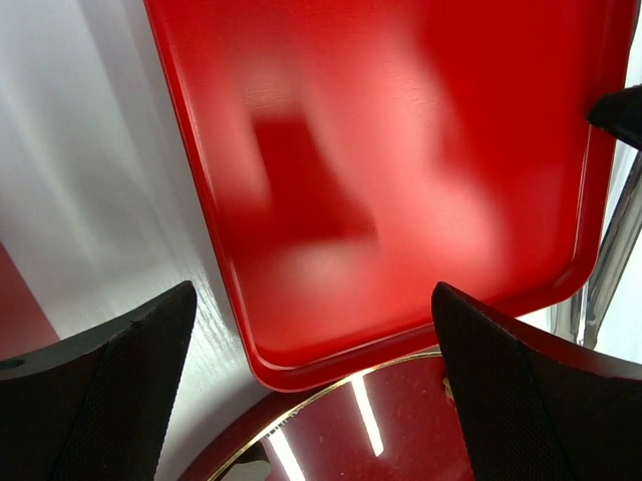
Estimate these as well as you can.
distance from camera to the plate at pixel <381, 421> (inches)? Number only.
9.8
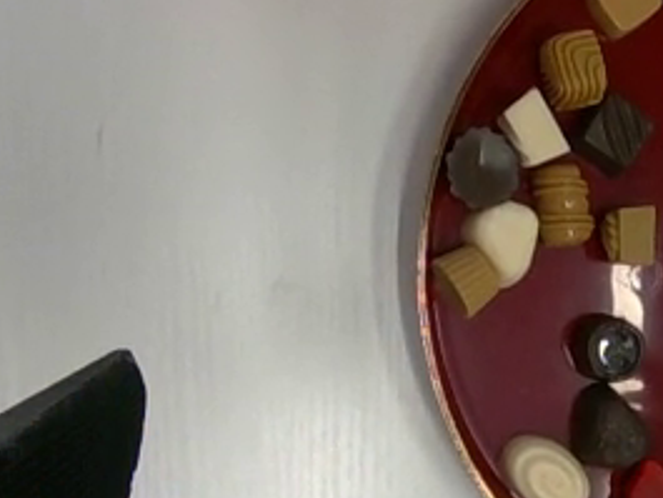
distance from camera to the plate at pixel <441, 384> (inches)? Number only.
14.1
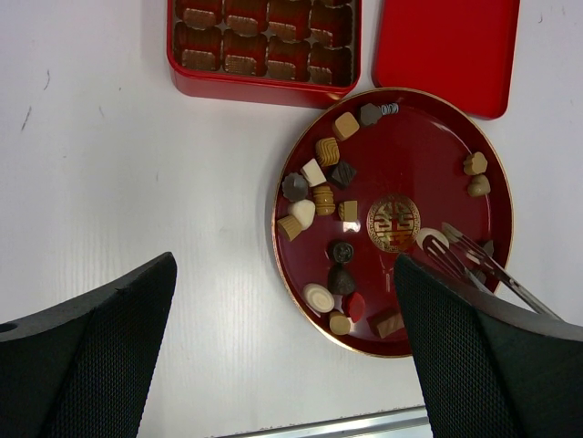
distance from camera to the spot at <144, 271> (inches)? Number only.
4.8
